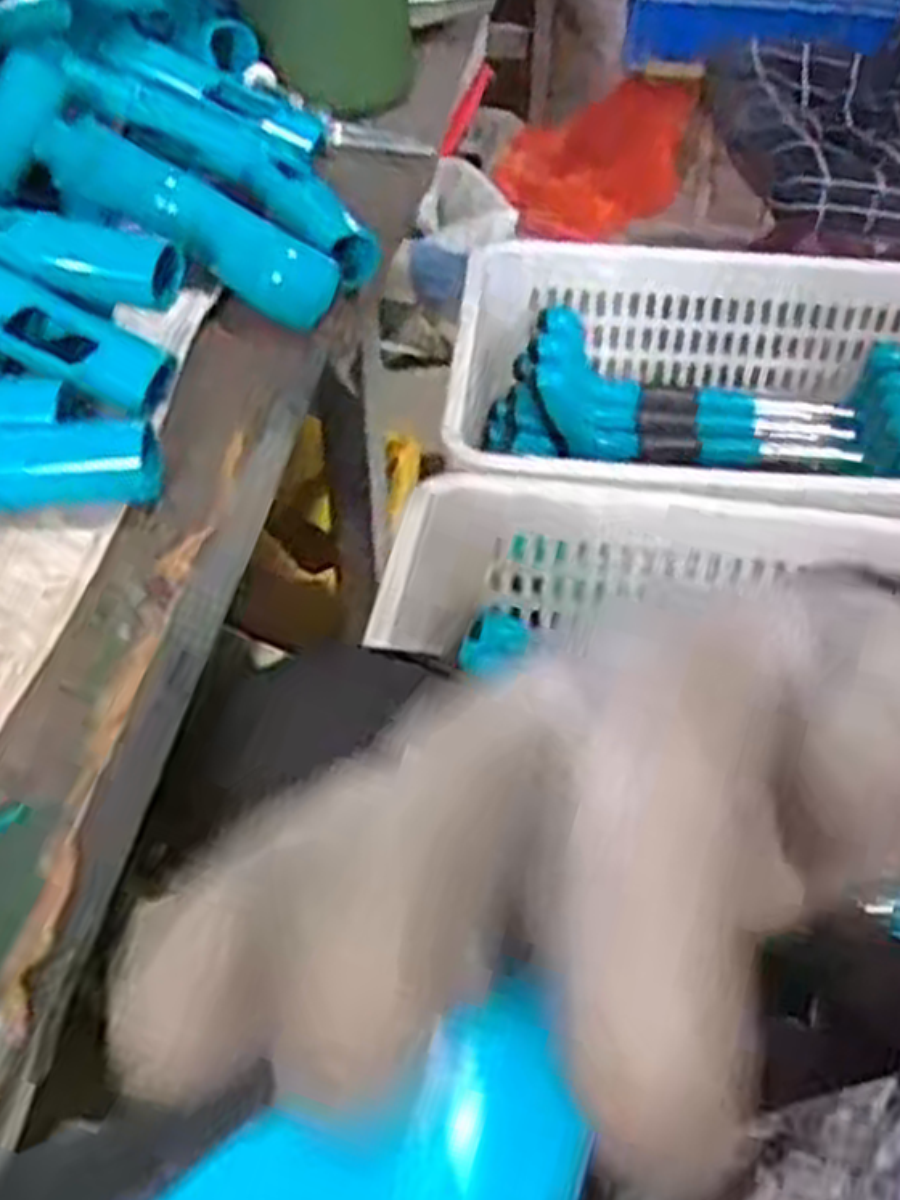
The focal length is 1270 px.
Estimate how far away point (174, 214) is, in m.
0.55
